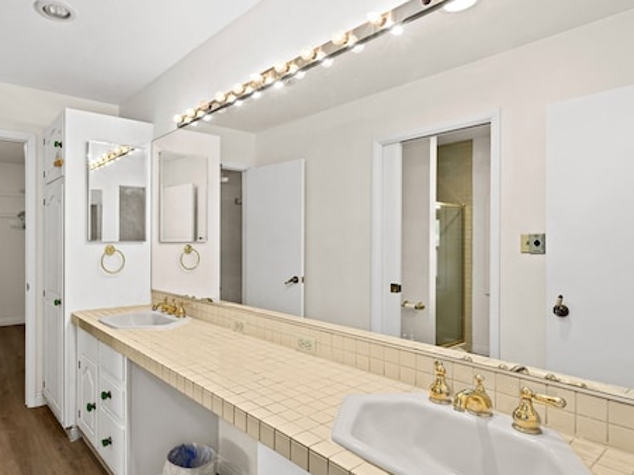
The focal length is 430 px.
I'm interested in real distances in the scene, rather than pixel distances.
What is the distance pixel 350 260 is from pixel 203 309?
1.12 metres

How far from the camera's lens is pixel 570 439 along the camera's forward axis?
106 centimetres

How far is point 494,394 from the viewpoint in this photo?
1.20m

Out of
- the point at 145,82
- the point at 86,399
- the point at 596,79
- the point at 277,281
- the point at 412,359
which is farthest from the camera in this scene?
the point at 145,82

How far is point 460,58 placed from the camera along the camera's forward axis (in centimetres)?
126

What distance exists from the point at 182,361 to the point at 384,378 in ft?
2.41

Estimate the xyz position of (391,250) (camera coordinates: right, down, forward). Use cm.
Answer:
(24, 4, 143)

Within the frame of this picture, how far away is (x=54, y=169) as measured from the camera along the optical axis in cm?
274

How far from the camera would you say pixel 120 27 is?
6.98ft

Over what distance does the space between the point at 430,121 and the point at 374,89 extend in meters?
0.25

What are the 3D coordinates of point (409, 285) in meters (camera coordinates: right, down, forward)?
(0.29, 0.16, 1.40)

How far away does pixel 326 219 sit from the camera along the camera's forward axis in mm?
1602

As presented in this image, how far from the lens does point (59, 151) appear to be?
8.63ft

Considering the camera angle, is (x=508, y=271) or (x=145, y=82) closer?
(x=508, y=271)

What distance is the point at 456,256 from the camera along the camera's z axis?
127cm

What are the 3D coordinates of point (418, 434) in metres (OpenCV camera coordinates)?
(0.27, 0.53, 1.18)

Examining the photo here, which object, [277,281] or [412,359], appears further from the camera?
[277,281]

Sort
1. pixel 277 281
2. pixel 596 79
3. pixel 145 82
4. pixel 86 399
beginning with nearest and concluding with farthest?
pixel 596 79
pixel 277 281
pixel 86 399
pixel 145 82

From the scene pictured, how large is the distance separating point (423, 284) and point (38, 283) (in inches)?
115

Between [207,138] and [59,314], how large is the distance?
156 cm

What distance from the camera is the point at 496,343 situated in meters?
1.22

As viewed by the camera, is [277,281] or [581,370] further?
[277,281]

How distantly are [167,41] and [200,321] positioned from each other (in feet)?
5.10
